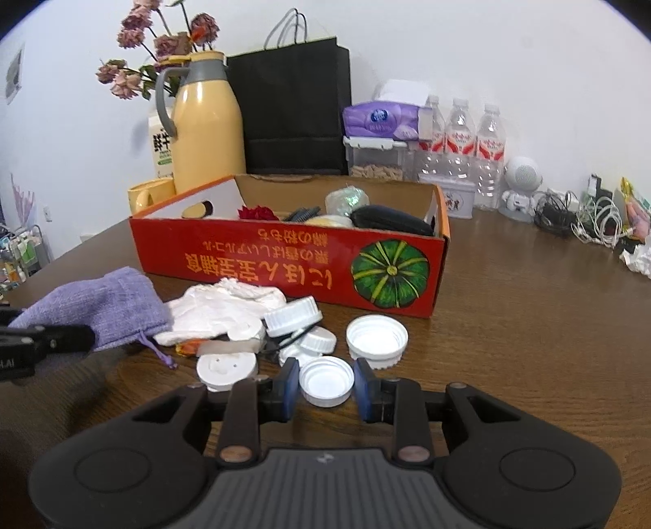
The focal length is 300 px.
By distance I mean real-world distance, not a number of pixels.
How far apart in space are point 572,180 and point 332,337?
683 mm

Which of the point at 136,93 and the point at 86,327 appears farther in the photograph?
the point at 136,93

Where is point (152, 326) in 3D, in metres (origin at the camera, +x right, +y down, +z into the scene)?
(-0.132, 0.025, 0.202)

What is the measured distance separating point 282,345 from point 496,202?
575 mm

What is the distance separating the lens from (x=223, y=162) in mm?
471

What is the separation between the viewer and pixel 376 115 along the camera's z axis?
0.442m

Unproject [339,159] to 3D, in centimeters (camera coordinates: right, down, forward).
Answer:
(2.5, -25.0, 52.7)

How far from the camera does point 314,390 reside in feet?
0.536

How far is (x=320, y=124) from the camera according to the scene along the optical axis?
0.500 metres

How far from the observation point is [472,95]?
1.557 feet

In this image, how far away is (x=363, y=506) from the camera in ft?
0.139

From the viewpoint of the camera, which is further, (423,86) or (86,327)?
(423,86)

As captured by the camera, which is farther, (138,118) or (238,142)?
(138,118)

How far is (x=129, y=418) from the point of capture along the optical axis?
6.3 centimetres

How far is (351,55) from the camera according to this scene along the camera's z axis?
0.499 meters

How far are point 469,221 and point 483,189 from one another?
12.6 cm

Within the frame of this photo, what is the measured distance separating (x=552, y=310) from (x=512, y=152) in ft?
1.460

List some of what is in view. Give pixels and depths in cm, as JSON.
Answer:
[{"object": "small white bottle cap", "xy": [325, 386], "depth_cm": 16.4}, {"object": "pouch", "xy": [101, 309], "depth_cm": 17.3}]
